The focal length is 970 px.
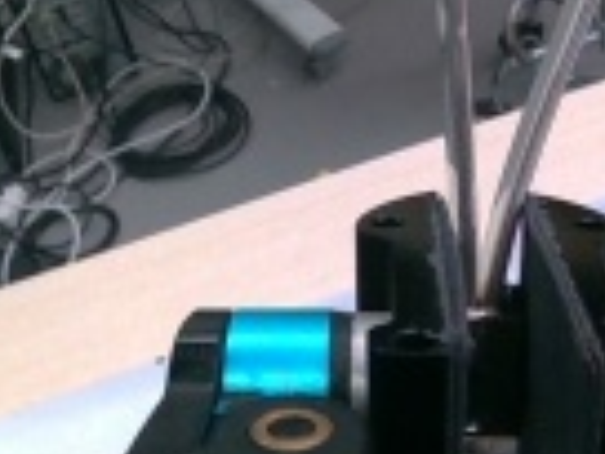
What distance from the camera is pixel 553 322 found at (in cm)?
8.6

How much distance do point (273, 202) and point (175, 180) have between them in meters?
1.104

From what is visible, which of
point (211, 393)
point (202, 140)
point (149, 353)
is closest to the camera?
point (211, 393)

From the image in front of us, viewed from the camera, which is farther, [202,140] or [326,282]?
[202,140]

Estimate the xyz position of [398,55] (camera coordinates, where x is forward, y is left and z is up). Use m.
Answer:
(1.620, -0.164, 0.288)

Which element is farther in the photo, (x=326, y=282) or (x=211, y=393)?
(x=326, y=282)

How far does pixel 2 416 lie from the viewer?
0.320m

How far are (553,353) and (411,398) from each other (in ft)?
0.049

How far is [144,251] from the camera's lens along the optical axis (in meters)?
0.393

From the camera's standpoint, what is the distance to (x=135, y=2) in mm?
1881

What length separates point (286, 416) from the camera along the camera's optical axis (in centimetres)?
7.2

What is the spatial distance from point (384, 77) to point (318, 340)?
1519 millimetres

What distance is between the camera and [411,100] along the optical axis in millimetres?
1524

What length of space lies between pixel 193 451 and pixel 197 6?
1847mm

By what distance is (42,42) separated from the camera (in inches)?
63.11

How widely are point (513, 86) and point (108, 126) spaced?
25.97 inches

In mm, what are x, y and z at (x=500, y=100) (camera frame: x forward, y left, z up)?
(1442, -301, 191)

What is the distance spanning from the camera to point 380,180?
0.398 m

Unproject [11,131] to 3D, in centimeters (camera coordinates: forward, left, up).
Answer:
(155.7, 45.1, 14.9)

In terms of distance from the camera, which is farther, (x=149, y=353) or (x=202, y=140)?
(x=202, y=140)

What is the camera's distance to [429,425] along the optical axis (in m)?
0.080

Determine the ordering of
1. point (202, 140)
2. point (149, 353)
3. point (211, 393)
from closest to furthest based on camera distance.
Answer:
point (211, 393), point (149, 353), point (202, 140)

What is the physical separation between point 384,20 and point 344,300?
4.668 ft
